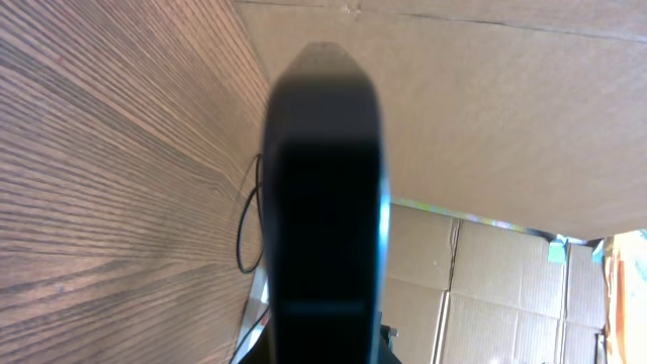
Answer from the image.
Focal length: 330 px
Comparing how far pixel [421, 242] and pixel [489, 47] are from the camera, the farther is pixel [421, 242].
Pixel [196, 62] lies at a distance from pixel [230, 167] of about fourteen centimetres.
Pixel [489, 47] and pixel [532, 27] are four centimetres apart.
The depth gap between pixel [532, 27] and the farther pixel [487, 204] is fifty-two centimetres.
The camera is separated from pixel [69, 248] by nineteen centimetres.
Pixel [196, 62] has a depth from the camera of twenty-eight centimetres.
